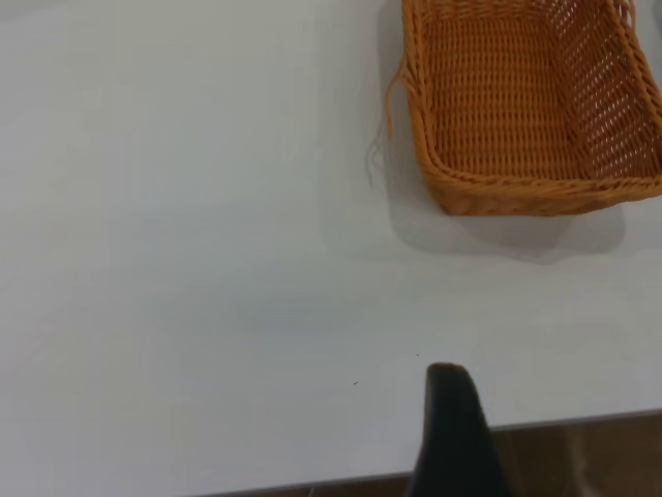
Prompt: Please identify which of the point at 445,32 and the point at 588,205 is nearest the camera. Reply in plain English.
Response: Checking the point at 445,32 against the point at 588,205, the one with less depth is the point at 588,205.

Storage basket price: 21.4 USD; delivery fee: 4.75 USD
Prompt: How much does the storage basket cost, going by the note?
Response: 21.4 USD

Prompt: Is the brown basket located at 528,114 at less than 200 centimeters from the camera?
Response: yes

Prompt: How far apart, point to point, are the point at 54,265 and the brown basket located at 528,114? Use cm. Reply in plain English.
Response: distance from the point at 54,265 to the brown basket located at 528,114 is roughly 44.2 centimeters

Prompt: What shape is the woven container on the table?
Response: Rectangular, with rounded corners

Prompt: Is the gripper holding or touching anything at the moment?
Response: No, nothing that can be seen

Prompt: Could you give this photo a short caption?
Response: Empty wicker basket on a white table

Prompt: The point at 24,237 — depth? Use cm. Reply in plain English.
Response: The picture puts the point at 24,237 at a depth of 53.0 centimeters.

